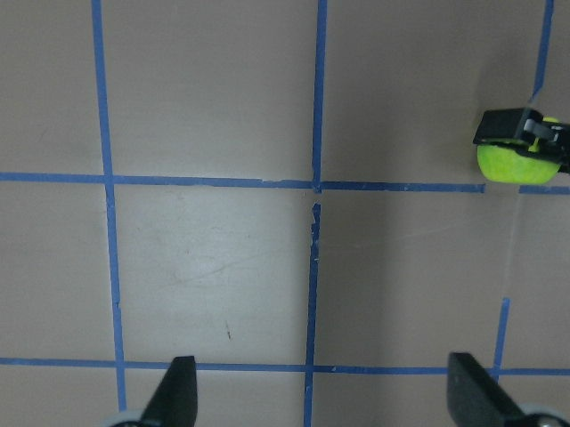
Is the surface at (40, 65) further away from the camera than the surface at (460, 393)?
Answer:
yes
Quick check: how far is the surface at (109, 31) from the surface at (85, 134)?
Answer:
0.115 m
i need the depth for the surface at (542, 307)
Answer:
0.512 m
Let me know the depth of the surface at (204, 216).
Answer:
0.485 m
